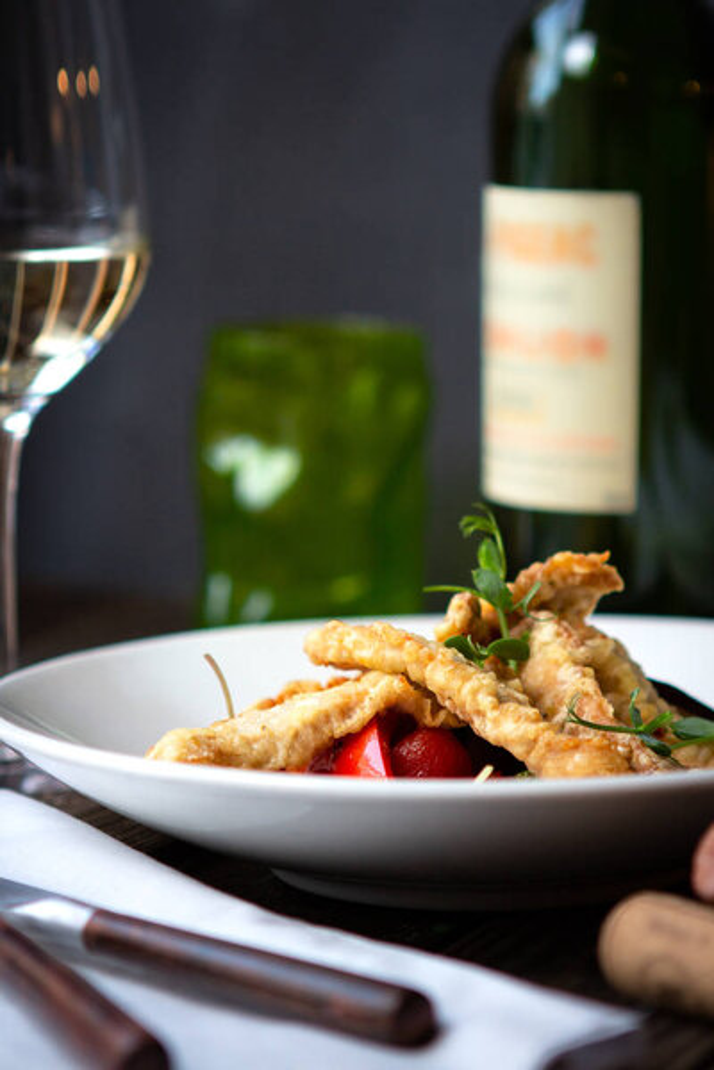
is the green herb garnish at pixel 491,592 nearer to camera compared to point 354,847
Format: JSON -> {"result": false}
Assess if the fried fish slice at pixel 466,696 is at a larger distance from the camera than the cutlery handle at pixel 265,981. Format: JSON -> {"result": true}
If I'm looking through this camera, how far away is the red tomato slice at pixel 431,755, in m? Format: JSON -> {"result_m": 0.610}
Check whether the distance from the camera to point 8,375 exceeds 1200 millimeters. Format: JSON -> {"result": false}
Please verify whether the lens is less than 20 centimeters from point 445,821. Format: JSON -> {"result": false}
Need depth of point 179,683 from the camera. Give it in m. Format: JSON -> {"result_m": 0.719}
